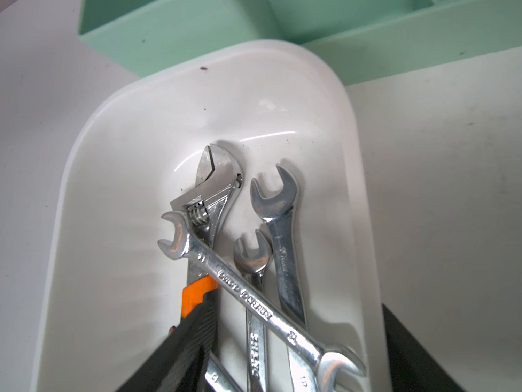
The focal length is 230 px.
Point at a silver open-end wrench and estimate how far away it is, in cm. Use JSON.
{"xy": [326, 359], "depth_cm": 11.1}
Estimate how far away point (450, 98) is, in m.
0.131
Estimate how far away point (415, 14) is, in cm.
11.5
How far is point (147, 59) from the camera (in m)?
0.129
